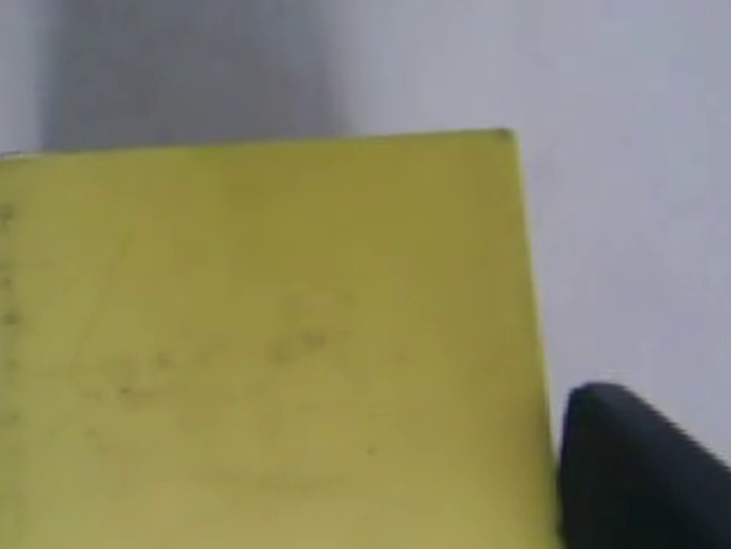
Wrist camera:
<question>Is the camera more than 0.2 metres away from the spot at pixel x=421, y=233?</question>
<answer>no</answer>
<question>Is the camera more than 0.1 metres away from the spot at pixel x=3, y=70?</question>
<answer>yes</answer>
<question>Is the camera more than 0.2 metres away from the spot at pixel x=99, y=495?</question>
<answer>no</answer>
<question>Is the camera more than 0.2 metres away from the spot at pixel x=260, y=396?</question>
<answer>no</answer>
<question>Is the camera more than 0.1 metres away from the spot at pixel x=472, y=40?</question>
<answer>yes</answer>
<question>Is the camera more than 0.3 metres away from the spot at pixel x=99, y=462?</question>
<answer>no</answer>
